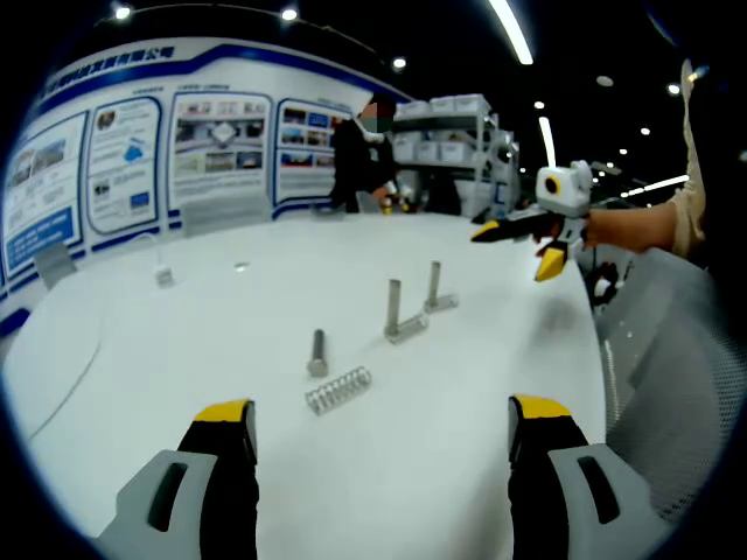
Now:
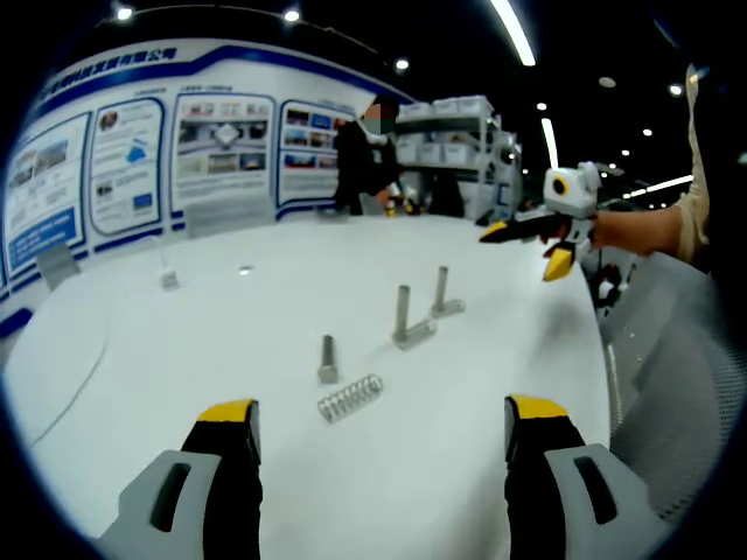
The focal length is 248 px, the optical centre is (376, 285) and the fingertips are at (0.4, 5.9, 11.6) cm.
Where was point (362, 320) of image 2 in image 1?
[354, 315]
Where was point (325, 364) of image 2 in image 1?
[315, 358]
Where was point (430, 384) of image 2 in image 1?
[420, 378]
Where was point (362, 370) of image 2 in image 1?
[352, 363]
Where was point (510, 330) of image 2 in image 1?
[504, 326]
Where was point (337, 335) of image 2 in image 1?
[329, 330]
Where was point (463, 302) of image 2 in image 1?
[457, 298]
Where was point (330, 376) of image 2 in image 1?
[321, 369]
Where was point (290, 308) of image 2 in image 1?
[283, 304]
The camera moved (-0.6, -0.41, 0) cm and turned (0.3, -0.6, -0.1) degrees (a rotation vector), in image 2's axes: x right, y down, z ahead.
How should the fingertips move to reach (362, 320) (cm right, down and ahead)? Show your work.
Match in image 1: (354, 315)
Lens distortion: small
Corrected for the turn = (354, 315) rotated by (-0.3, 0.6, 0.1) degrees = (357, 316)
Shift in x = 357 - 362 = -5 px, too small to triangulate
Depth by eye ≈ 28.9 cm
Right of the camera = (x - centre x) × depth / focal length = (362 - 376) × 28.9 / 248 = -1.6 cm
Down from the camera = (y - centre y) × depth / focal length = (320 - 285) × 28.9 / 248 = 4.1 cm
Offset = (right, down, depth) - fingertips = (-1.6, 4.1, 28.9) - (0.4, 5.9, 11.6) = (-2.0, -1.8, 17.3) cm
Is that point where the fingertips would close? no
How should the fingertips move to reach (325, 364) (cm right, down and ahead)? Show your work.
Match in image 1: (315, 358)
Lens distortion: small
Corrected for the turn = (315, 358) rotated by (-0.3, 0.6, 0.1) degrees = (318, 359)
Shift in x = 318 - 325 = -7 px, too small to triangulate
Depth by eye ≈ 19.6 cm
Right of the camera ≈ -4.3 cm
Down from the camera ≈ 6.6 cm
Offset = (right, down, depth) - fingertips = (-4.3, 6.6, 19.6) - (0.4, 5.9, 11.6) = (-4.7, 0.7, 8.0) cm
Is that point where the fingertips would close? no
